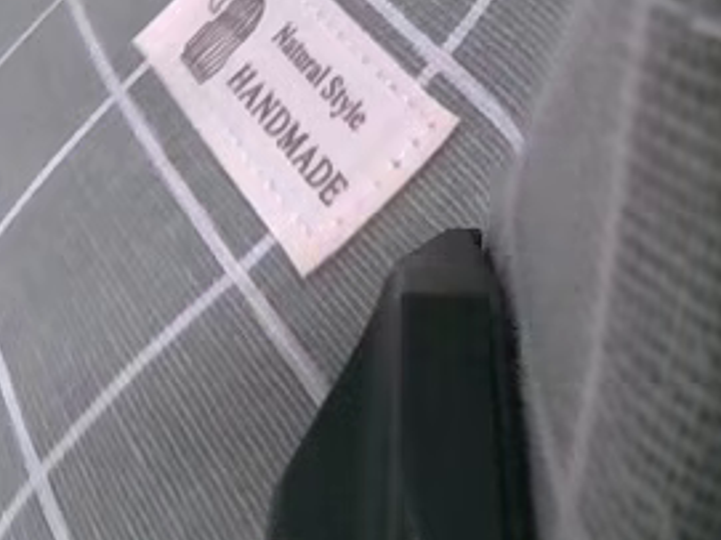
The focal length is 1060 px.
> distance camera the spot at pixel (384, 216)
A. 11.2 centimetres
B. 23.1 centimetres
A.
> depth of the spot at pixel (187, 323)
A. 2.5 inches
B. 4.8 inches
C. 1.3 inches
B.
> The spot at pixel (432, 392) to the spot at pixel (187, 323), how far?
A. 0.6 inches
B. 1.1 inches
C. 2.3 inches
C.
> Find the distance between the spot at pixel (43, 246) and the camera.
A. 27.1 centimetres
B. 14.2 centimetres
B.
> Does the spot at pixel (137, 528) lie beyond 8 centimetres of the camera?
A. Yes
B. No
A.
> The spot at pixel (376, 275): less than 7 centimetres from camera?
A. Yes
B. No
B.
